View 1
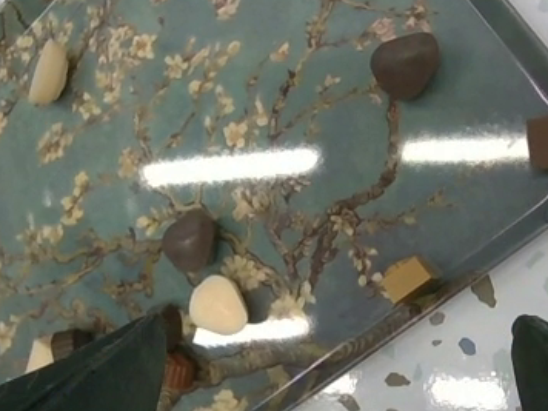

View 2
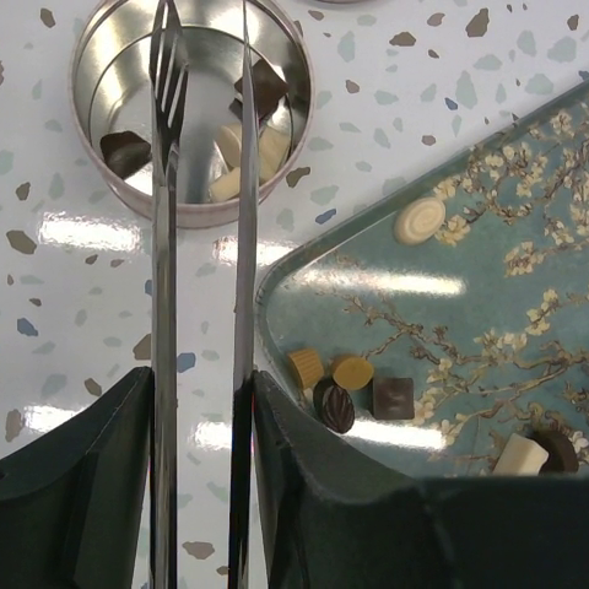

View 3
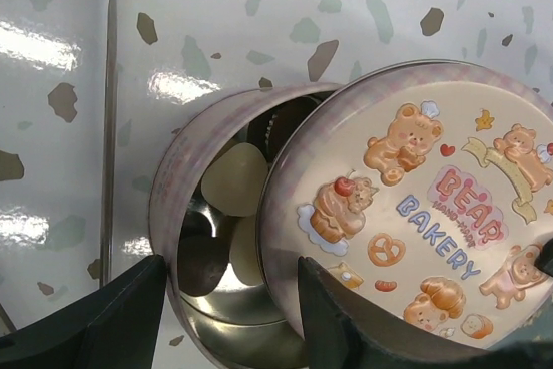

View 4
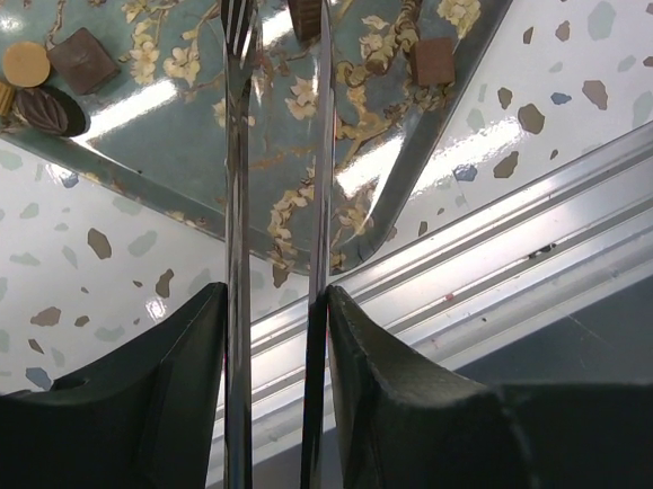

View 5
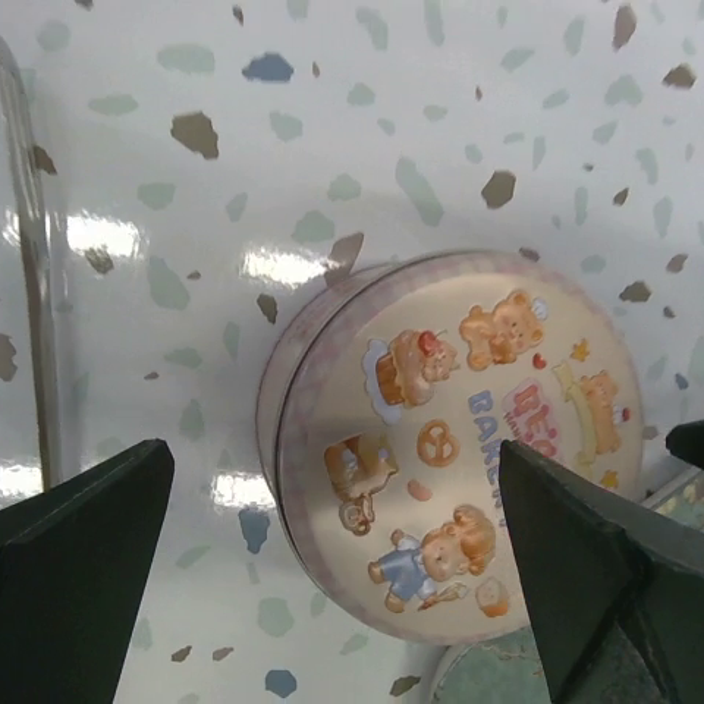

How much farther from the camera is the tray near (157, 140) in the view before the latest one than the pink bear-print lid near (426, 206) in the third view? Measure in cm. 10.8
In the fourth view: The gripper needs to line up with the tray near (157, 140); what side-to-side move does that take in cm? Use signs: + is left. +7.4
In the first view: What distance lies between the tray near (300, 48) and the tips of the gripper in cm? 22.1
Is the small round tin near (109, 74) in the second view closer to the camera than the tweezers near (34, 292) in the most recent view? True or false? False
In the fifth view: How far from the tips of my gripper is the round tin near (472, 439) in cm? 5.7
